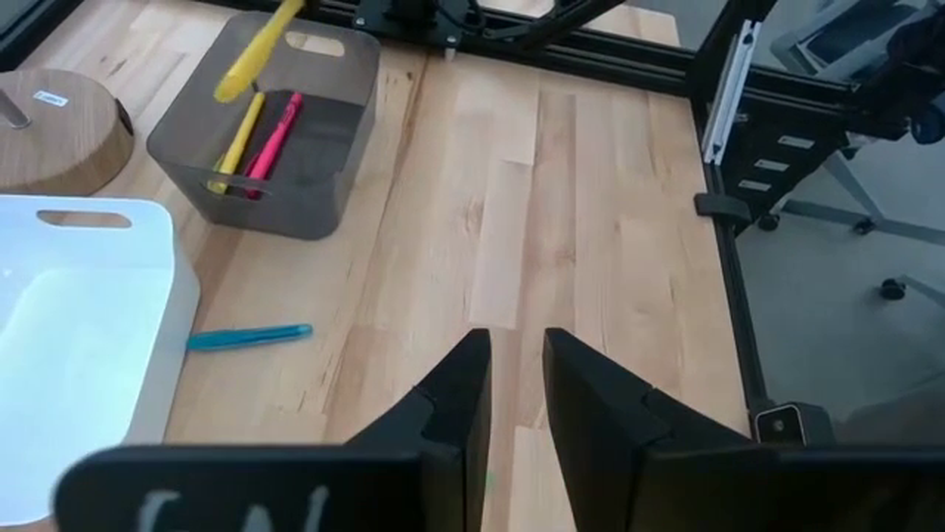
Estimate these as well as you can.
(1) If the camera had to dodge the yellow marker at <247, 67>, which way should it dodge, left or right?
Solution: Right.
(2) In a horizontally flipped, selfie-style version of this photo, is the pink marker at <263, 160> on the left or right?
Solution: Right.
(3) I want to add a text label beside the pink marker at <263, 160> on its side away from the gripper. Should it go to the right or left of the pink marker at <263, 160>?
Solution: Left.
